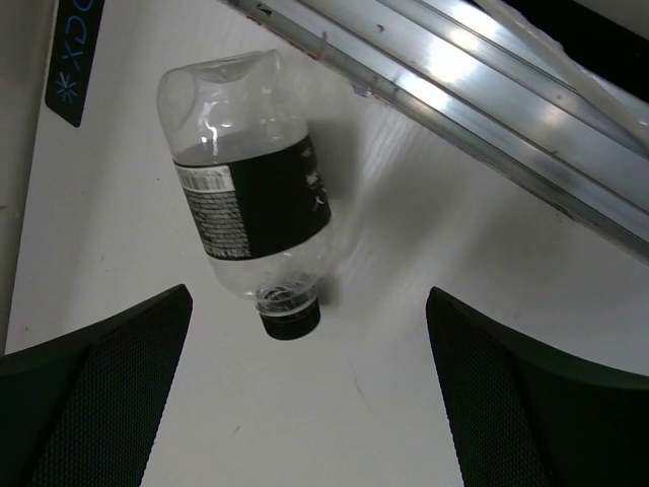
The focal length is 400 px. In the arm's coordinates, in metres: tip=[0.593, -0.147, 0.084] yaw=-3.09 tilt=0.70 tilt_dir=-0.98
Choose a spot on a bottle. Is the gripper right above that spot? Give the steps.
Bottle: pixel (235, 129)
Where the gripper would land: (364, 245)
Error right in the image ≈ -0.030 m
Error up in the image ≈ 0.060 m
Image right, in the arm's axes = (cos(yaw), sin(yaw)) = (cos(-3.09), sin(-3.09)) = (-0.999, -0.052)
Image up, in the arm's axes = (-sin(yaw), cos(yaw)) = (0.052, -0.999)
Move = error right · image right + error up · image up = -0.030 · (-0.999, -0.052) + 0.060 · (0.052, -0.999) = (0.033, -0.058) m
New position = tip + move = (0.593, -0.147) + (0.033, -0.058) = (0.626, -0.205) m
Length of the move = √(0.033² + (-0.058)²) = 0.067 m
Lined up (within 0.02 m)? 0.067 ≥ 0.02, so no
